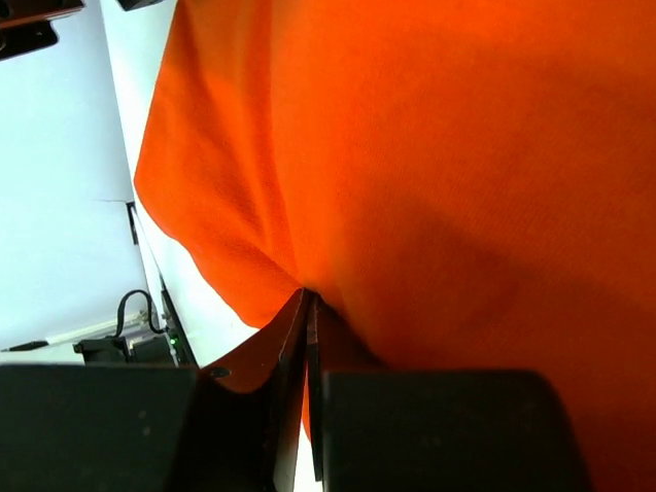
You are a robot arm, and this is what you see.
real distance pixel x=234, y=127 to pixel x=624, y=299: 133 millimetres
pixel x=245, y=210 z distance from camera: 159 millimetres
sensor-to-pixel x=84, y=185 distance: 684 millimetres
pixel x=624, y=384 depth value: 69 millimetres
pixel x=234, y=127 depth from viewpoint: 153 millimetres
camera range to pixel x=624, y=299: 66 millimetres
